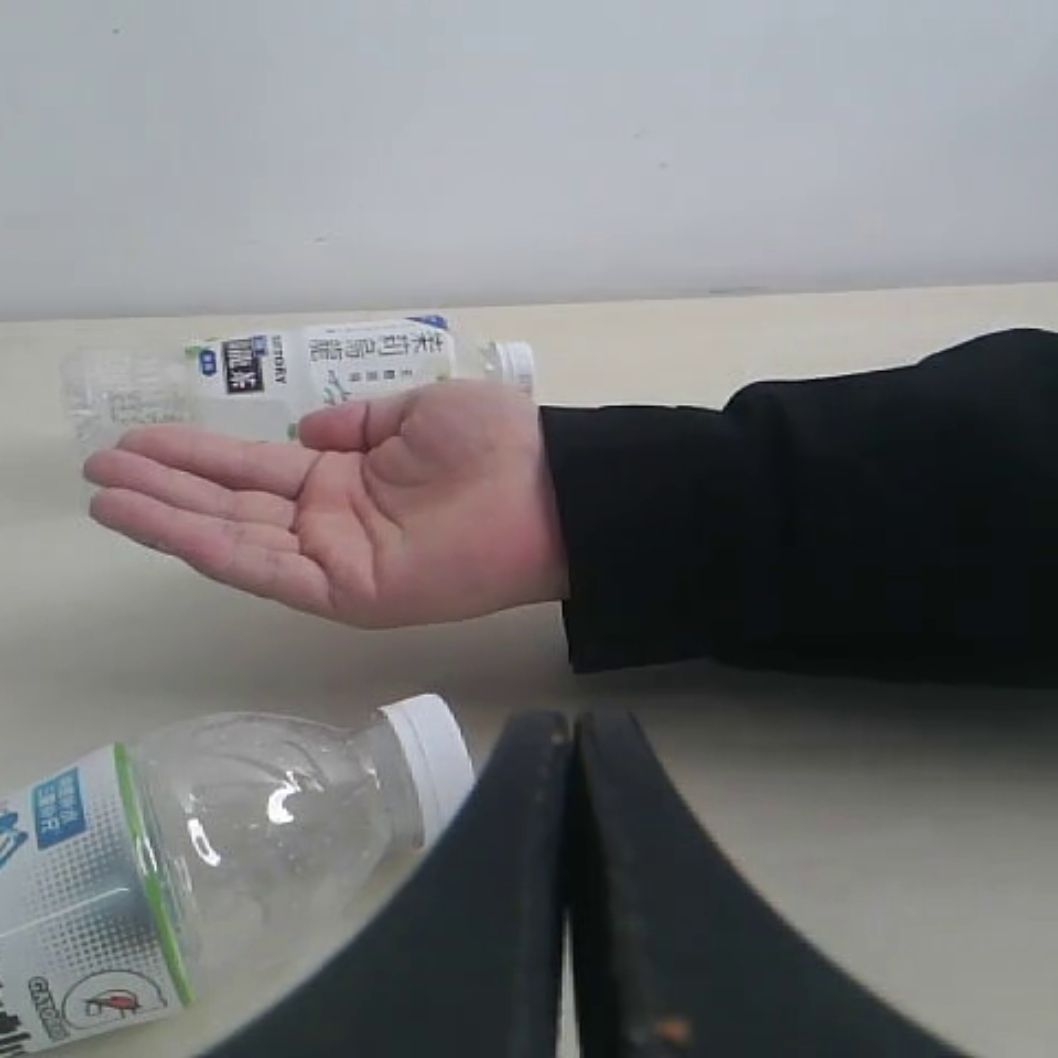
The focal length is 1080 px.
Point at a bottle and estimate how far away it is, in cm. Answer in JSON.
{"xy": [47, 920], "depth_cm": 24.8}
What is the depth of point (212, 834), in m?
0.27
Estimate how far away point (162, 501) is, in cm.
33.5
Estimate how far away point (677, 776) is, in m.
0.36
